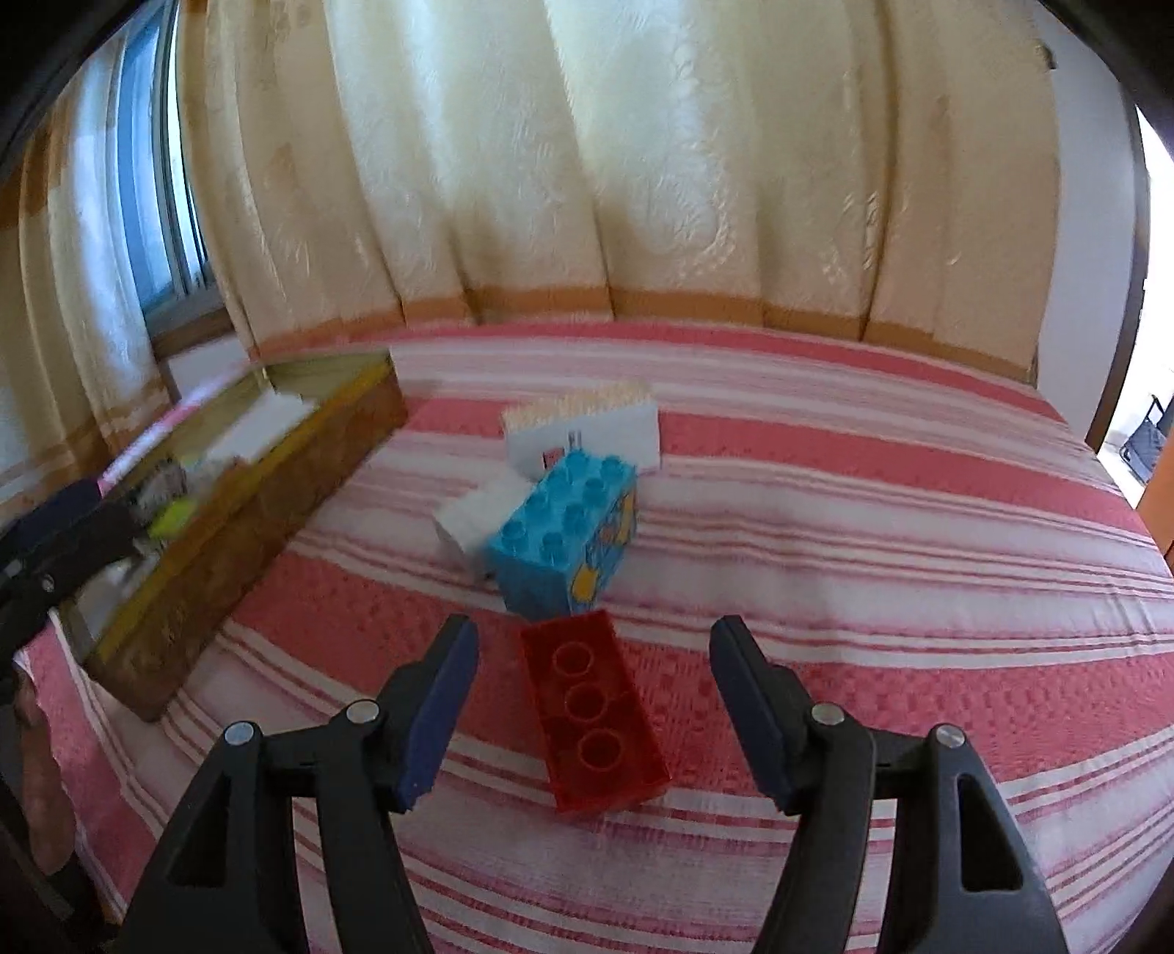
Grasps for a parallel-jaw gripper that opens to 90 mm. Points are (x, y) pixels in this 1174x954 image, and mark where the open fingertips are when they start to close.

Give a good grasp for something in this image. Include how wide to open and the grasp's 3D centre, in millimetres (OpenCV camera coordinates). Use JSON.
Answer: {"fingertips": [[510, 741], [670, 699]], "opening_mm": 53, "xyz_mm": [-1, 69, 132]}

